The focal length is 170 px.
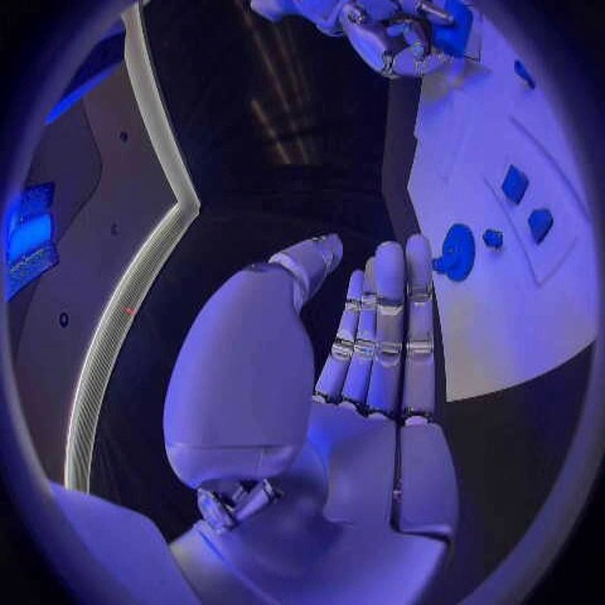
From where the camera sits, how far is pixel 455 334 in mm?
176

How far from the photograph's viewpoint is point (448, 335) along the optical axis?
0.195m
